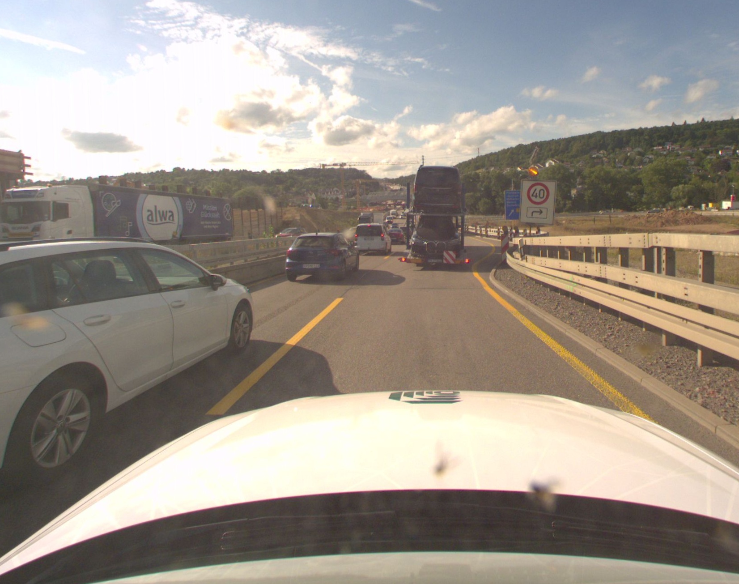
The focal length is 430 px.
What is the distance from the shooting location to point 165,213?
95.6ft

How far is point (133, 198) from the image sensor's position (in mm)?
26371

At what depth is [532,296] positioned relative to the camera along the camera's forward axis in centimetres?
908

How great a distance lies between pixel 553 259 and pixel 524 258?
1.60 m

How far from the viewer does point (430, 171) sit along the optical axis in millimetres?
15673

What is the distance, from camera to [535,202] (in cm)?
1500

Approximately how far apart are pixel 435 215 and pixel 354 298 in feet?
23.6

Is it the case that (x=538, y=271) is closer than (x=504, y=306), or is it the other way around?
(x=504, y=306)

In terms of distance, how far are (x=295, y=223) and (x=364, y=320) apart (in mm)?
69600

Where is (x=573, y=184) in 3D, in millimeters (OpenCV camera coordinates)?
(7248, -3683, 14298)

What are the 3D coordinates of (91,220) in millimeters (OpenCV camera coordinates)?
(-13967, -3679, 23566)

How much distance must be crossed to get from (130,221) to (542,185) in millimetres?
22775

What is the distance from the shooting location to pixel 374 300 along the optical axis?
31.7 ft

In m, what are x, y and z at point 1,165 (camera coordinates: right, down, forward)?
(-20.16, -7.03, 25.77)

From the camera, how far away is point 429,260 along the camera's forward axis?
50.9 feet

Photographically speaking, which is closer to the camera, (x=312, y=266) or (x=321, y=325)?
(x=321, y=325)

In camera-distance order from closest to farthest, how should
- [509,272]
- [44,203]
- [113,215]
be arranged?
[509,272]
[44,203]
[113,215]

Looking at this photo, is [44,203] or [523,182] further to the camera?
[44,203]

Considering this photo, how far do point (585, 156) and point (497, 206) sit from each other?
11.4 ft

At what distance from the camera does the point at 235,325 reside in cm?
555

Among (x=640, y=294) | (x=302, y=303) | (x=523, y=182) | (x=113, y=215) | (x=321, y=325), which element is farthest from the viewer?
(x=113, y=215)

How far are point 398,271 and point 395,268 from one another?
0.90m

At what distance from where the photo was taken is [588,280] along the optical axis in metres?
7.02
